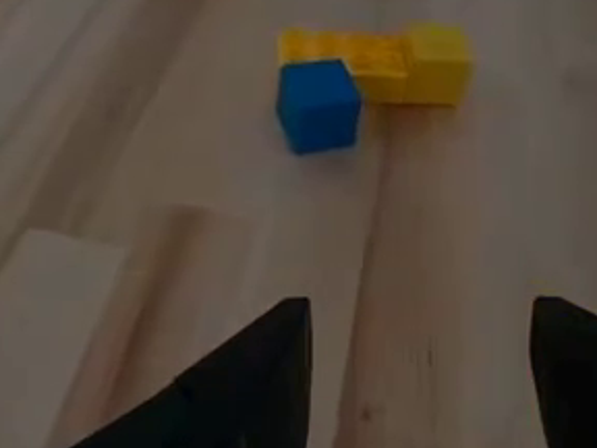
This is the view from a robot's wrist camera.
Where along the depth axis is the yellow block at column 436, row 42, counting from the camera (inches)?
13.1 inches
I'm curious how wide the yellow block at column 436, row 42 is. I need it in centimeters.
3.1 centimeters
